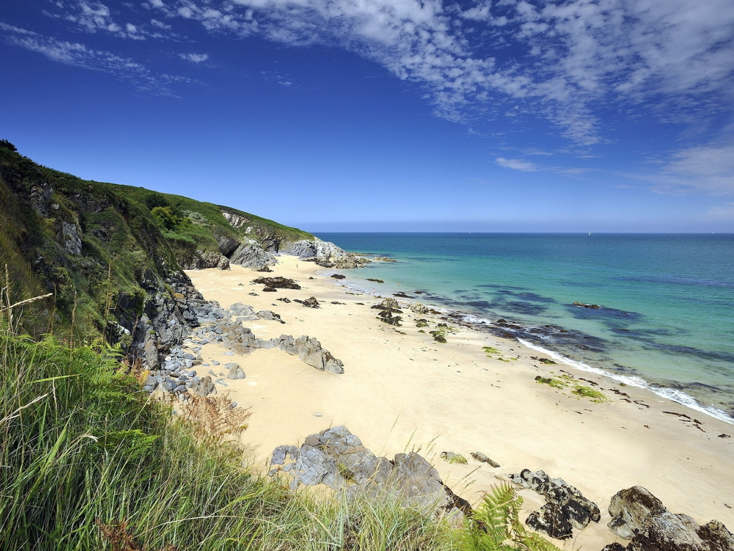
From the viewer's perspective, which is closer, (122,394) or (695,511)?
(122,394)

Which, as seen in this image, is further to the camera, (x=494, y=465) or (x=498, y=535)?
(x=494, y=465)

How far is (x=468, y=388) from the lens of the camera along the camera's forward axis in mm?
13231

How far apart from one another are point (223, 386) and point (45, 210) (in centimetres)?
719

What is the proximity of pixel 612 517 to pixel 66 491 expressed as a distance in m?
9.12

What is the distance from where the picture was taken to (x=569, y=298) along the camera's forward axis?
36618 millimetres

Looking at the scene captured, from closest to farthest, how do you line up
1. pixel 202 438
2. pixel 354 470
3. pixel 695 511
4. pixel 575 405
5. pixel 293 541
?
pixel 293 541, pixel 202 438, pixel 354 470, pixel 695 511, pixel 575 405

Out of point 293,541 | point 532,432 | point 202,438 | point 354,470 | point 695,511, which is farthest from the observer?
point 532,432

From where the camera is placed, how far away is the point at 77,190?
13.1m

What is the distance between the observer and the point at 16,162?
9.60 metres

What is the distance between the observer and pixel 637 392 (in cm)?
1523

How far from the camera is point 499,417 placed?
11.3m

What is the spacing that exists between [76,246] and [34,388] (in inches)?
390

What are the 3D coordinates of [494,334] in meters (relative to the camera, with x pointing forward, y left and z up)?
(22.62, -7.89, -3.71)

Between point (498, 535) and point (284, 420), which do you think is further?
point (284, 420)

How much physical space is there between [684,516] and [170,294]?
52.3 ft

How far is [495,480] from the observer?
26.1ft

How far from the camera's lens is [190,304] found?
617 inches

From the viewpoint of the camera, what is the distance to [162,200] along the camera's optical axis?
128 ft

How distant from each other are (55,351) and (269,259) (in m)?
43.2

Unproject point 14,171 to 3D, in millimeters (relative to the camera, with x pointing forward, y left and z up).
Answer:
(9304, 9765, 2858)

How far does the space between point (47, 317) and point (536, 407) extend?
44.9 ft

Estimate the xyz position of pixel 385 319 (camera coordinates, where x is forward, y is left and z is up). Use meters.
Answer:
(22.50, -1.12, -2.82)
